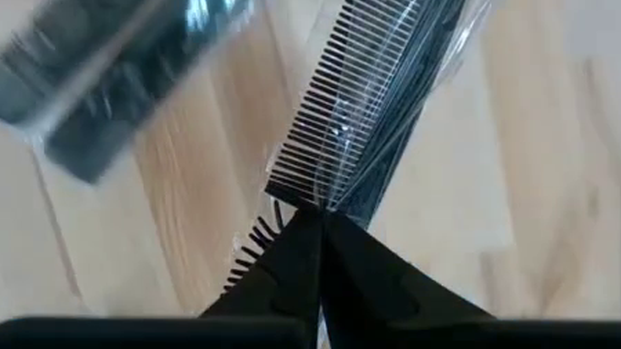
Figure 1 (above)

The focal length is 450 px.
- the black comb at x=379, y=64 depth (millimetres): 105
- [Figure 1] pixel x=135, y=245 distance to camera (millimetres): 212
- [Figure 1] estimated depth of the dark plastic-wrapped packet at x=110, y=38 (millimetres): 192
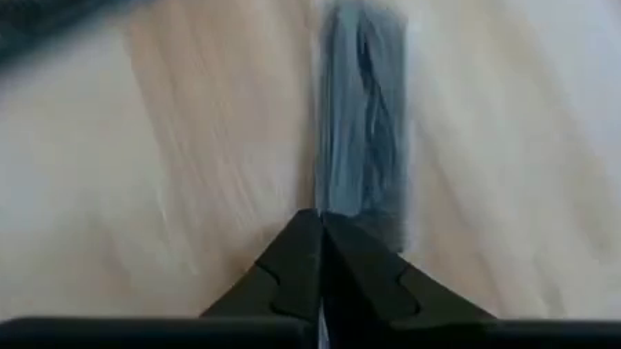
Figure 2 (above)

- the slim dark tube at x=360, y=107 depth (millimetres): 133
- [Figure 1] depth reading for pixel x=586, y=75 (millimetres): 234
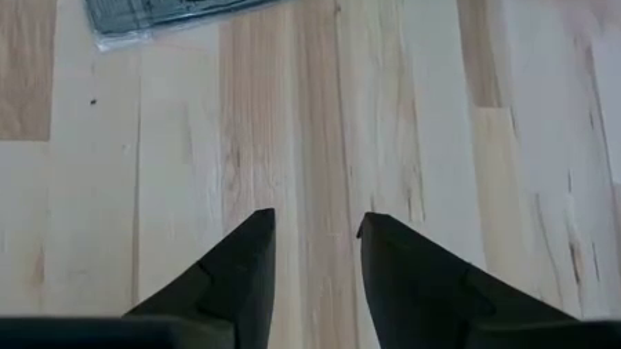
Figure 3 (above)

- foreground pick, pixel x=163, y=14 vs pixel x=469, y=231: pixel x=163, y=14
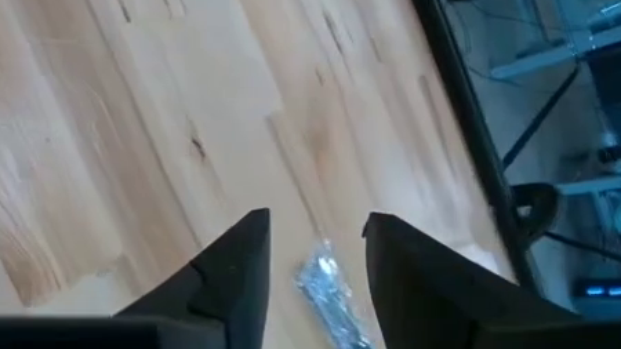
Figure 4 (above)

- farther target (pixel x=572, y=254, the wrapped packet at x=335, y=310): pixel x=572, y=254
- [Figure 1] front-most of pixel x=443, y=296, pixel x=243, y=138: pixel x=443, y=296
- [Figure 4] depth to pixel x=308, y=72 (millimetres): 306
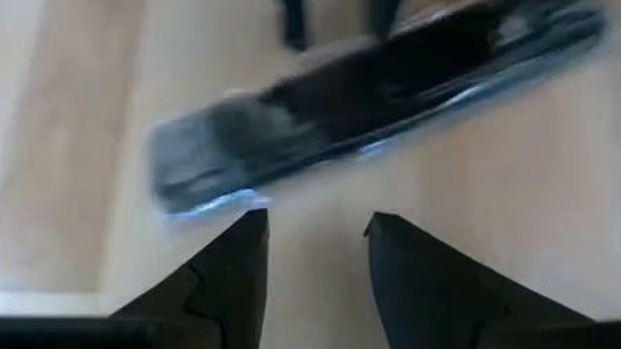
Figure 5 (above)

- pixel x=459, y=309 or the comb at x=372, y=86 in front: pixel x=459, y=309
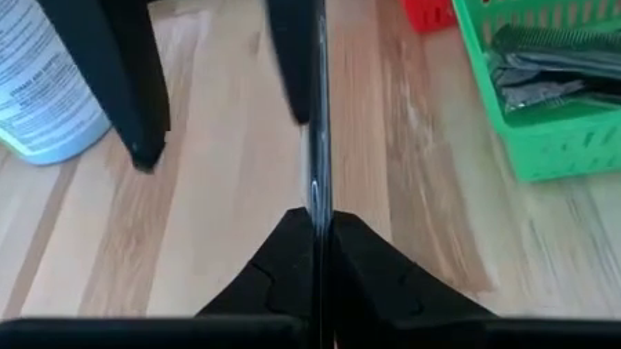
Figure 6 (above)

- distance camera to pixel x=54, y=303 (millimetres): 257
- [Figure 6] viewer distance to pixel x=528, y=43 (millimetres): 238
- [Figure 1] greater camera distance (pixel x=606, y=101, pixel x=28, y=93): pixel x=606, y=101
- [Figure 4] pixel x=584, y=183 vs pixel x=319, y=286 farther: pixel x=584, y=183
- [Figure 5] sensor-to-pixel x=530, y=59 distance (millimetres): 118
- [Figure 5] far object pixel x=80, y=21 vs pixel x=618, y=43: pixel x=80, y=21
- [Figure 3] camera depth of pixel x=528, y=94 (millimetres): 343
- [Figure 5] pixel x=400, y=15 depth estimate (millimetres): 130
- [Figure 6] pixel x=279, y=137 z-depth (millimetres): 276
